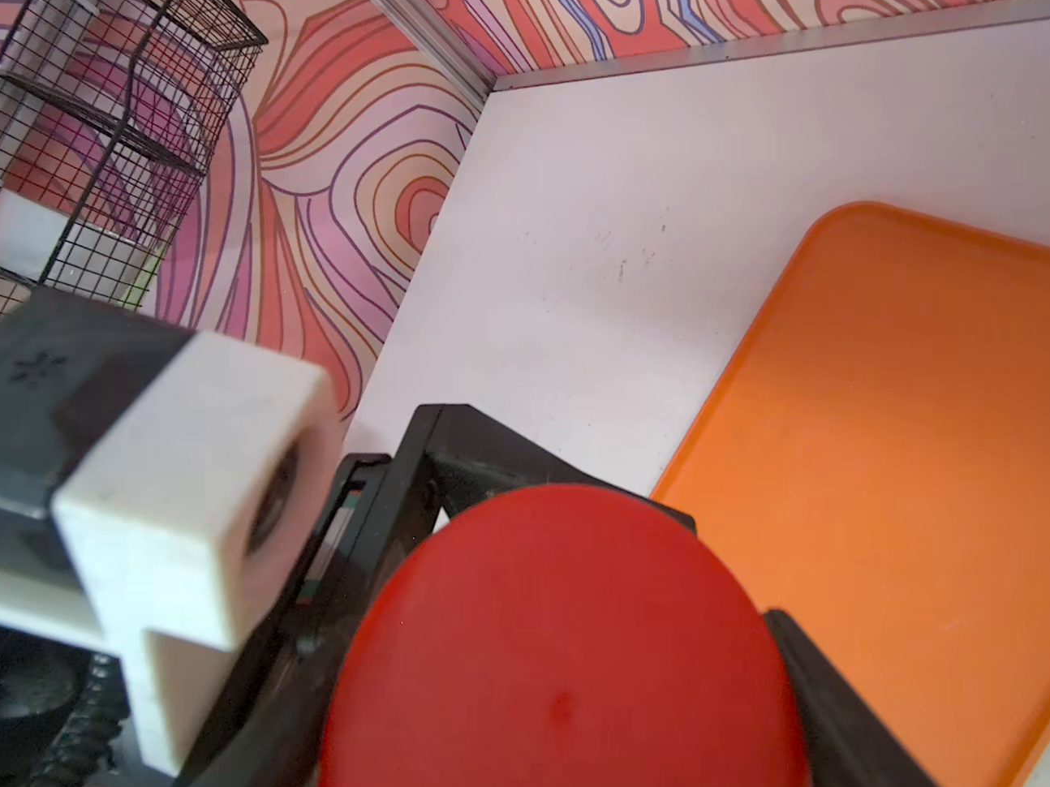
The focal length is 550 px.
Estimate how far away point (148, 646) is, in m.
0.08
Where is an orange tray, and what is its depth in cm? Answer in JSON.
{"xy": [976, 407], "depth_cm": 31.4}
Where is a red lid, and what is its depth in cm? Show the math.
Pixel: (565, 677)
Endpoints: (349, 653), (777, 653)
Span in pixels = 777 - 349 = 428 px
Real span ≈ 5.6 cm
Distance = focal length × real span / span in pixels = 550 × 5.6 / 428 = 7.2 cm
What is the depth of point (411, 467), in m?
0.16
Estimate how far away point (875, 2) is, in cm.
45.1
